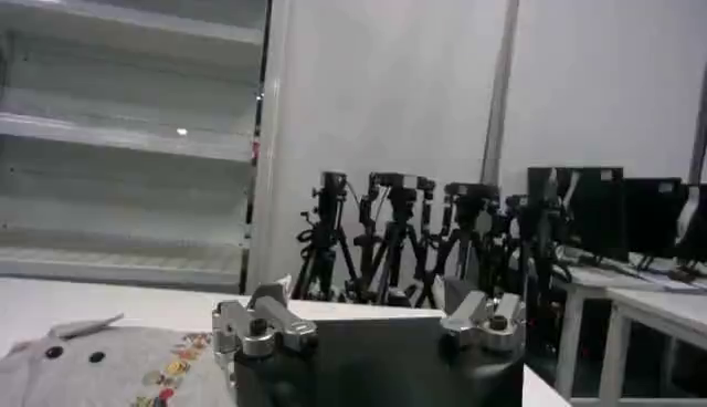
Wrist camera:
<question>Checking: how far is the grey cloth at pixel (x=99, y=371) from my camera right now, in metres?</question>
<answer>Approximately 0.402 metres</answer>
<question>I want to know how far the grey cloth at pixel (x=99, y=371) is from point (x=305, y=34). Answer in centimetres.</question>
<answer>Approximately 158.0 centimetres</answer>
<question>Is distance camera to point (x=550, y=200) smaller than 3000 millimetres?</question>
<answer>Yes</answer>
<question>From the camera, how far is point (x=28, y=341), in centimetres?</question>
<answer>Approximately 45.5 centimetres</answer>
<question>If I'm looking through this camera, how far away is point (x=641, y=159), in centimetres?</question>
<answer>Approximately 201.7 centimetres</answer>
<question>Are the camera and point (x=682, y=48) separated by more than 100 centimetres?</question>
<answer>Yes</answer>
